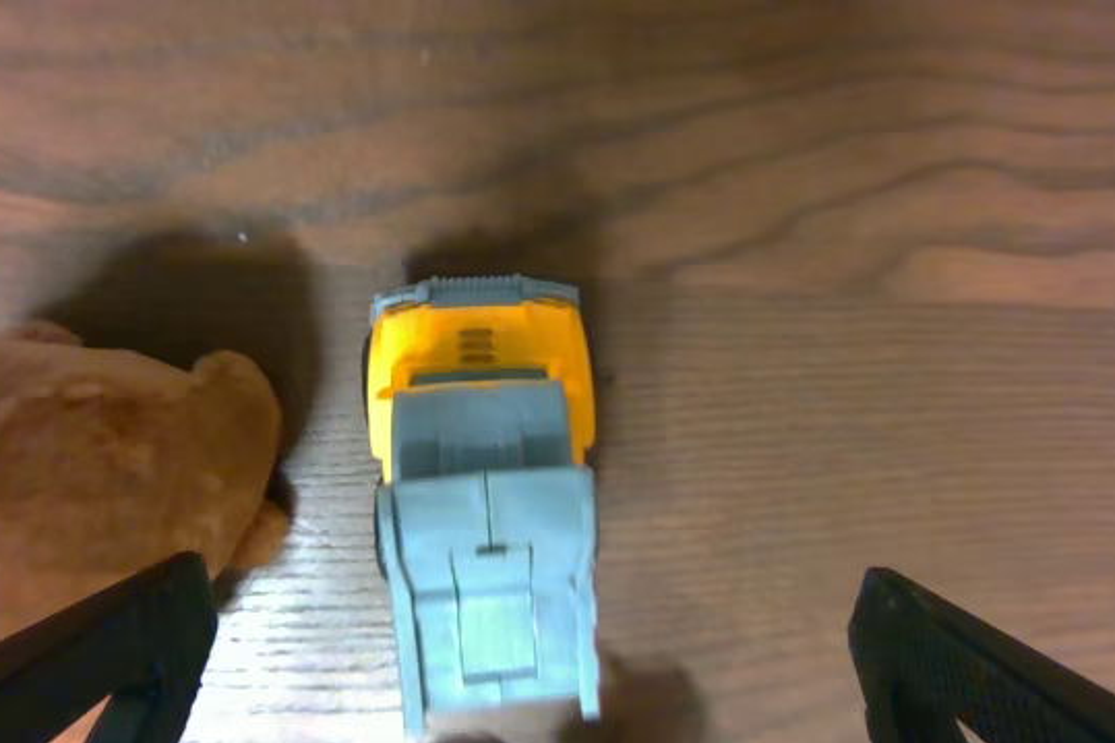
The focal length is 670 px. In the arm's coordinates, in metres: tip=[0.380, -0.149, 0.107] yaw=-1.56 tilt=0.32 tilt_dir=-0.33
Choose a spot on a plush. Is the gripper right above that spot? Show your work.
Plush: at (75, 458)
Where the gripper would land: (504, 510)
Gap right in the image ≈ -0.087 m
Gap up in the image ≈ 0.012 m
Image right, in the arm's axes = (cos(yaw), sin(yaw)) = (cos(-1.56), sin(-1.56)) = (0.011, -1.000)
Image up, in the arm's axes = (-sin(yaw), cos(yaw)) = (1.000, 0.011)
Move = gap right × image right + gap up × image up = -0.087 × (0.011, -1.000) + 0.012 × (1.000, 0.011) = (0.011, 0.087) m
New position = tip + move = (0.380, -0.149) + (0.011, 0.087) = (0.391, -0.062) m
Distance to move = √(0.011² + 0.087²) = 0.088 m
Lined up (within 0.02 m)? 0.088 ≥ 0.02, so no
